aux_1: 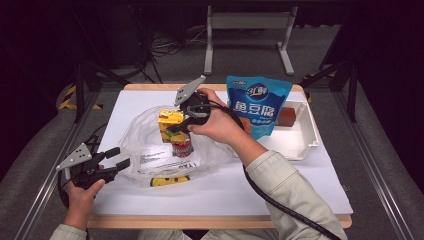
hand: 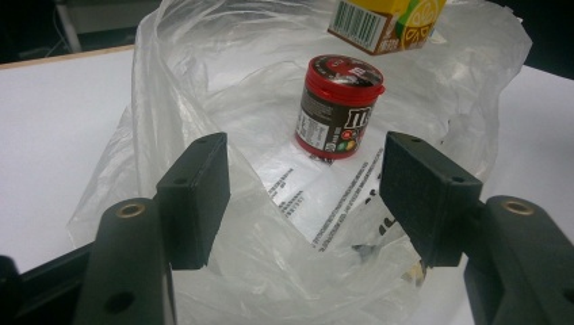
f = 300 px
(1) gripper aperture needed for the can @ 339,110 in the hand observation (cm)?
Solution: 6.1
